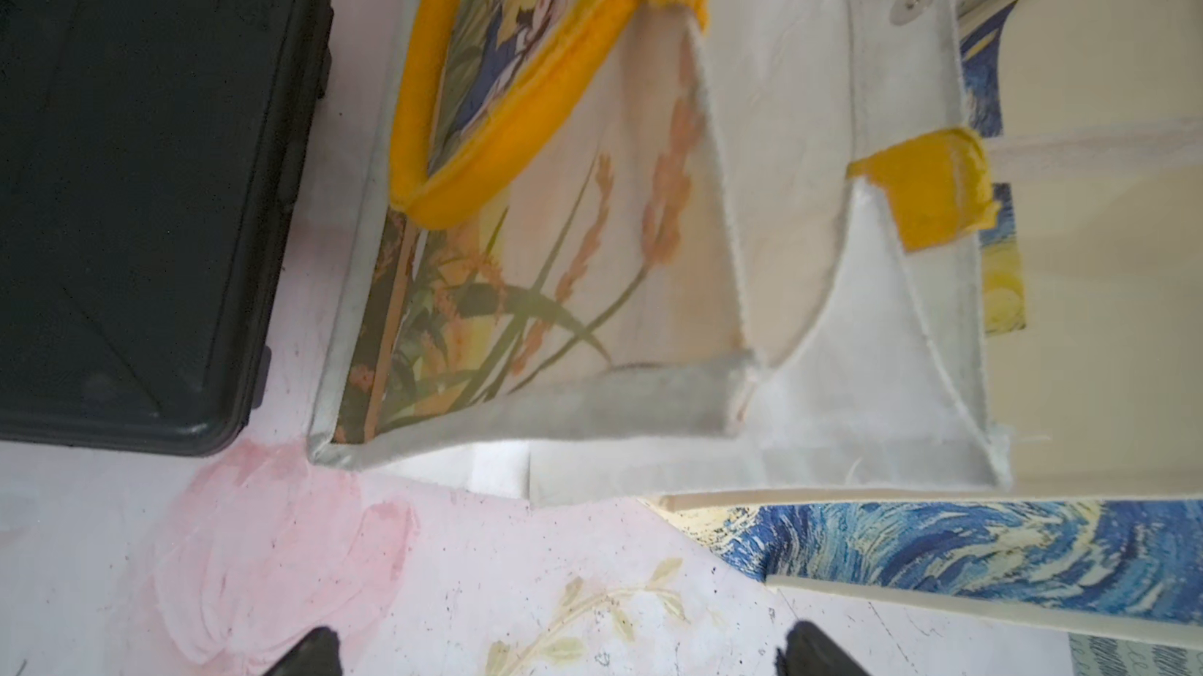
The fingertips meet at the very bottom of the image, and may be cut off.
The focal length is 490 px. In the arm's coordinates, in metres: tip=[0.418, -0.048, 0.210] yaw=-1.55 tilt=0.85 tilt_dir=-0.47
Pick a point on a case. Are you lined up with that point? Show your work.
Case: pixel (61, 175)
Going straight down, the gripper lands at: (393, 566)
Error right in the image ≈ -0.132 m
Error up in the image ≈ 0.131 m
Image right, in the arm's axes = (cos(yaw), sin(yaw)) = (cos(-1.55), sin(-1.55)) = (0.021, -1.000)
Image up, in the arm's axes = (-sin(yaw), cos(yaw)) = (1.000, 0.021)
Move = error right × image right + error up × image up = -0.132 × (0.021, -1.000) + 0.131 × (1.000, 0.021) = (0.128, 0.135) m
Target = tip + move = (0.418, -0.048) + (0.128, 0.135) = (0.546, 0.087) m
Distance to move = √(0.128² + 0.135²) = 0.186 m
Lined up (within 0.02 m)? 0.186 ≥ 0.02, so no
